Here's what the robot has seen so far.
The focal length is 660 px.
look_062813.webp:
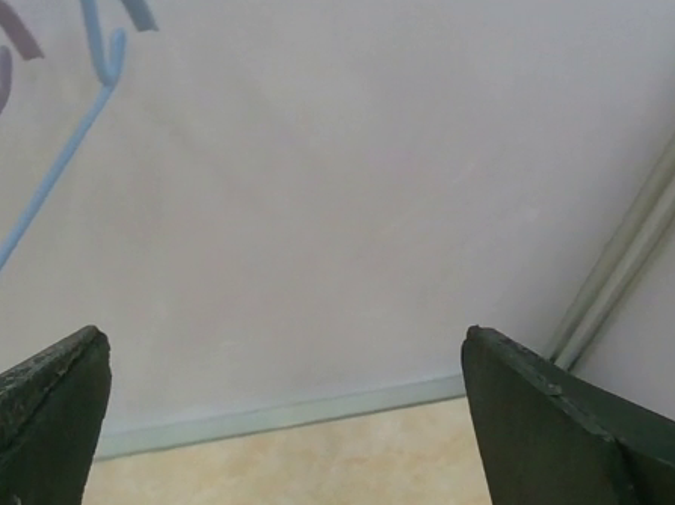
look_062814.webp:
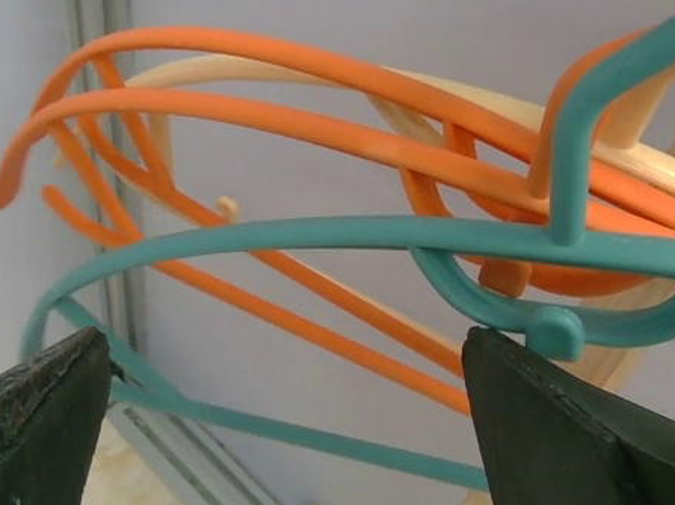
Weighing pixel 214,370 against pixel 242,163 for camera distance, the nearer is pixel 242,163.
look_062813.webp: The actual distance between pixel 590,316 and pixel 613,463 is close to 61.0 centimeters.
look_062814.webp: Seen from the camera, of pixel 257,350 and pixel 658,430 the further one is pixel 257,350.
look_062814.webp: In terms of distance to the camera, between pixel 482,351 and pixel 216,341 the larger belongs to pixel 216,341.
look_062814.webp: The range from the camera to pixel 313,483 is 55.4 centimeters.
